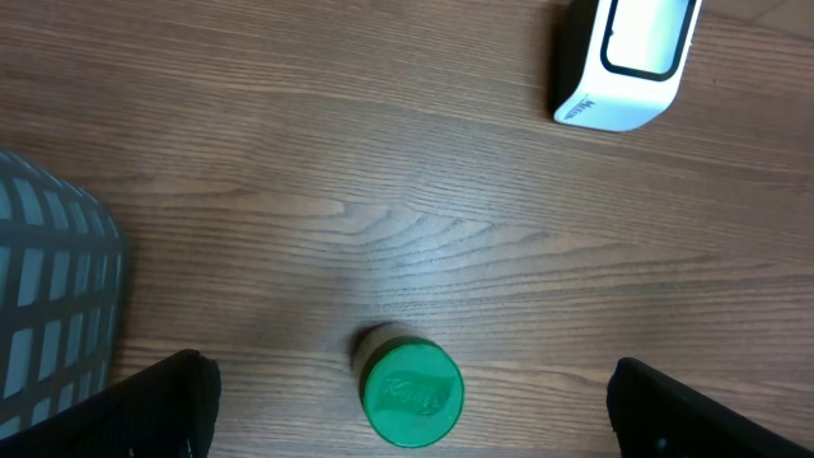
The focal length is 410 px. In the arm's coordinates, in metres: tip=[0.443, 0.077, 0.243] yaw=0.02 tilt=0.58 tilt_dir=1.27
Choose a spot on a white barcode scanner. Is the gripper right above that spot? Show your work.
White barcode scanner: pixel (626, 37)
Where the gripper would land: (344, 299)
Gap right in the picture ≈ 0.212 m
Gap up in the picture ≈ 0.209 m
Picture right, in the arm's axes = (cos(yaw), sin(yaw)) = (cos(0.02), sin(0.02)) = (1.000, 0.020)
Picture up, in the arm's axes = (-sin(yaw), cos(yaw)) = (-0.020, 1.000)
Move = gap right × picture right + gap up × picture up = 0.212 × (1.000, 0.020) + 0.209 × (-0.020, 1.000) = (0.208, 0.213) m
New position = tip + move = (0.443, 0.077) + (0.208, 0.213) = (0.651, 0.290) m
Distance to move = √(0.208² + 0.213²) = 0.298 m
Lined up (within 0.02 m)? 0.298 ≥ 0.02, so no
